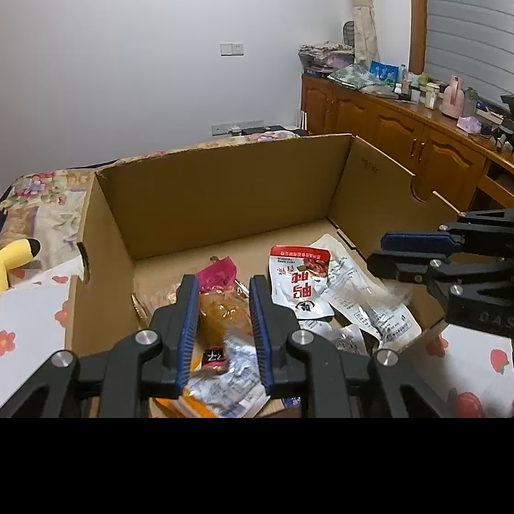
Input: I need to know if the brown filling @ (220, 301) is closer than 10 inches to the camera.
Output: yes
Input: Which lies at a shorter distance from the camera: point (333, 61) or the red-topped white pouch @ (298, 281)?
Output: Looks like the red-topped white pouch @ (298, 281).
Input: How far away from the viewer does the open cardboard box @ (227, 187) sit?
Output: Looks like 11.8 inches.
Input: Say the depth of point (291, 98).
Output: It's roughly 83.8 inches from the lens.
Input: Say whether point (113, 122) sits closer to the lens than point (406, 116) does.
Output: no
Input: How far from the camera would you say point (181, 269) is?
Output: Looks like 11.8 inches.
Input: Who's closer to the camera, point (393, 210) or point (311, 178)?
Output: That would be point (393, 210).
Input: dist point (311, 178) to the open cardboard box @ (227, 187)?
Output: I'd say 4.2 inches.
